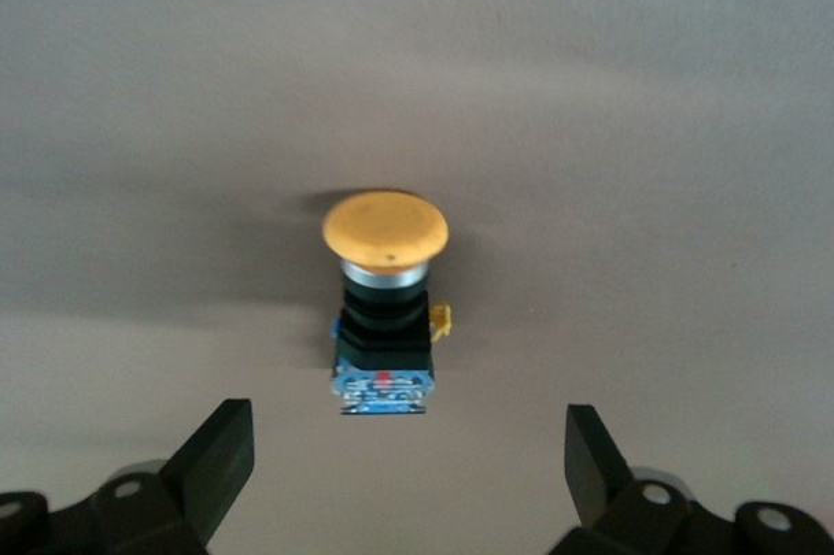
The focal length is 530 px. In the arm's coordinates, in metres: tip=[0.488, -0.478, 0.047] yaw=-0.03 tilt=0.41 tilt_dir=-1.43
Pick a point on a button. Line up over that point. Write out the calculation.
Button: at (386, 310)
Where the gripper would land: (407, 370)
Gap right in the image ≈ -0.006 m
Gap up in the image ≈ 0.027 m
Image right, in the arm's axes = (cos(yaw), sin(yaw)) = (cos(-0.03), sin(-0.03)) = (1.000, -0.030)
Image up, in the arm's axes = (-sin(yaw), cos(yaw)) = (0.030, 1.000)
Move = gap right · image right + gap up · image up = -0.006 · (1.000, -0.030) + 0.027 · (0.030, 1.000) = (-0.005, 0.027) m
Goal = tip + move = (0.488, -0.478) + (-0.005, 0.027) = (0.483, -0.451) m
Distance to move = √((-0.005)² + 0.027²) = 0.027 m
Lined up before moving (within 0.02 m)? 0.027 ≥ 0.02, so no
